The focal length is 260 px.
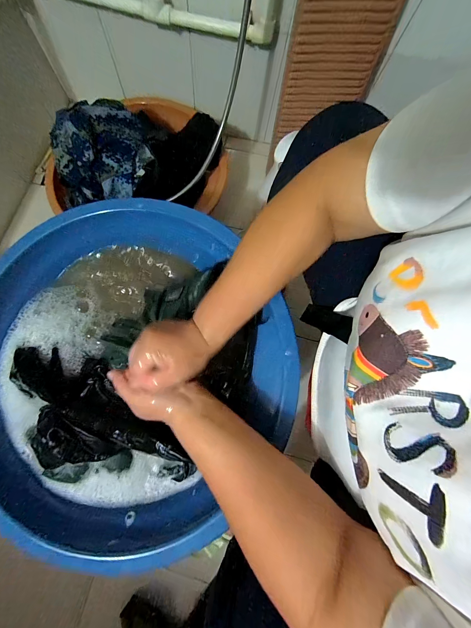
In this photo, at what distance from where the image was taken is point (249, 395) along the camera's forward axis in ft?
1.142

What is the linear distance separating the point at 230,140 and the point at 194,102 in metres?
0.180

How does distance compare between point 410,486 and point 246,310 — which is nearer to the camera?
point 410,486

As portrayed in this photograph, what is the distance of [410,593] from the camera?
187 millimetres

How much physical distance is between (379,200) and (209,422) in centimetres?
26.6

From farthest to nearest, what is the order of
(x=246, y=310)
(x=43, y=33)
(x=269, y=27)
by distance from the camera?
(x=43, y=33)
(x=269, y=27)
(x=246, y=310)

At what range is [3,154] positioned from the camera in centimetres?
82.0

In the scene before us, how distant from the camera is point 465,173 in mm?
164

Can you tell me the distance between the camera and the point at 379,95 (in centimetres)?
67.2

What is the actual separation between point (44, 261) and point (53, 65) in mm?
862

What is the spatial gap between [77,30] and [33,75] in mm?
201

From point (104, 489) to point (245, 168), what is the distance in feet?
3.213

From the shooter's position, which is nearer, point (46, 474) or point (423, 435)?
point (423, 435)

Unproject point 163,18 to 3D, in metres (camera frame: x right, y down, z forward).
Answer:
(-0.178, -0.717, 0.571)

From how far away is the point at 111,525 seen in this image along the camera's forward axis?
356 millimetres

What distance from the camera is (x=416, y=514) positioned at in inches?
6.73

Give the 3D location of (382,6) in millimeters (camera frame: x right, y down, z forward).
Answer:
(280, -597, 487)

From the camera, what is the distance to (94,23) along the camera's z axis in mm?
707

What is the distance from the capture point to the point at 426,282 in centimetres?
18.4

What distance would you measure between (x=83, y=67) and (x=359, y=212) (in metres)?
1.134

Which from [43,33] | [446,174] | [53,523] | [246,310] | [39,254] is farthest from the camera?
[43,33]

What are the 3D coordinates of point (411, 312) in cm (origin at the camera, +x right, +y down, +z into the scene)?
(11.7, -0.2, 18.4)

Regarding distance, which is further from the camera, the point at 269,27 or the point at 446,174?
the point at 269,27
